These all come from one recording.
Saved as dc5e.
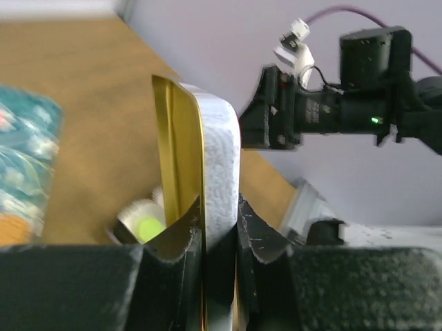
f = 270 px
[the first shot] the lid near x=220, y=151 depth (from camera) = 9.2 centimetres
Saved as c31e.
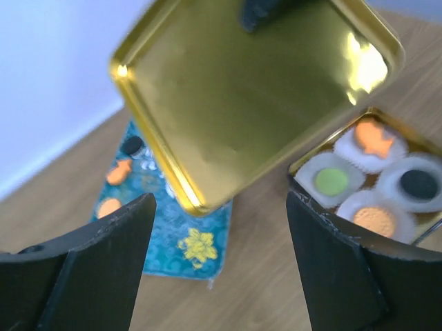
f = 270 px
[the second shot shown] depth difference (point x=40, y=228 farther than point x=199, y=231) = 14.1 centimetres
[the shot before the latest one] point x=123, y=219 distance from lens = 39.9 centimetres
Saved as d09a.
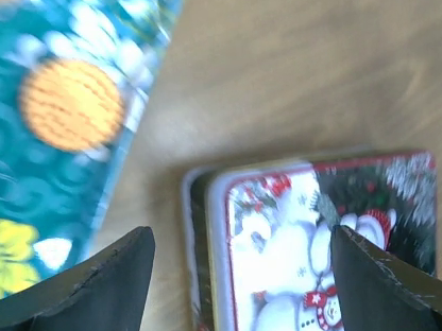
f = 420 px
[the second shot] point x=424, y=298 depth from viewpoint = 5.4 centimetres
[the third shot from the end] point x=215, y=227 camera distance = 9.6 centimetres
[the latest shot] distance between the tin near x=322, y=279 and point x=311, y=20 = 18.3 centimetres
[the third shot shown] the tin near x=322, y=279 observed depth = 24.3 centimetres
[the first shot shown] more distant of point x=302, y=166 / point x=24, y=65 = point x=302, y=166
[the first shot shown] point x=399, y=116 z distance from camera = 28.4 centimetres
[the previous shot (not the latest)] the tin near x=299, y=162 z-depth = 43.0 centimetres
